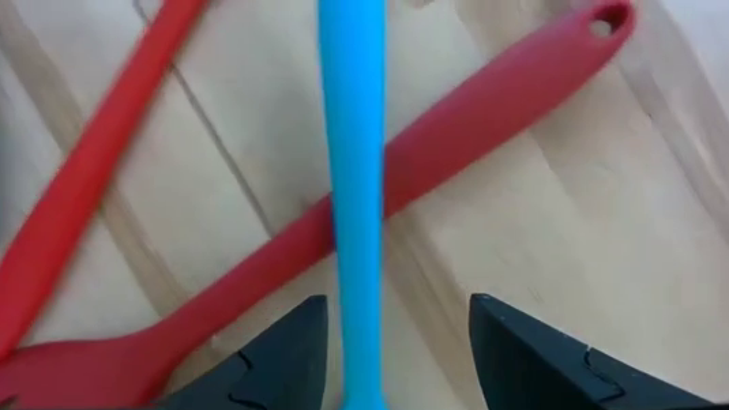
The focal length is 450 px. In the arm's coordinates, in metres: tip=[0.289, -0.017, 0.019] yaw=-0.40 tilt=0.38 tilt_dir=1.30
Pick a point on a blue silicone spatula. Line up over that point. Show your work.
Blue silicone spatula: at (348, 192)
Spot straight below the gripper: (403, 303)
Offset right in the image: about -0.015 m
Offset up in the image: about 0.031 m
Image right, in the arm's axes = (cos(yaw), sin(yaw)) = (cos(-0.40), sin(-0.40)) = (0.921, -0.389)
Image up, in the arm's axes = (-sin(yaw), cos(yaw)) = (0.389, 0.921)
Move = offset right * image right + offset up * image up = -0.015 * (0.921, -0.389) + 0.031 * (0.389, 0.921) = (-0.002, 0.034) m
Goal = tip + move = (0.289, -0.017) + (-0.002, 0.034) = (0.287, 0.017) m
Distance to move = sqrt((-0.002)^2 + 0.034^2) = 0.034 m
Lined up already (within 0.02 m)? 0.034 >= 0.02, so no
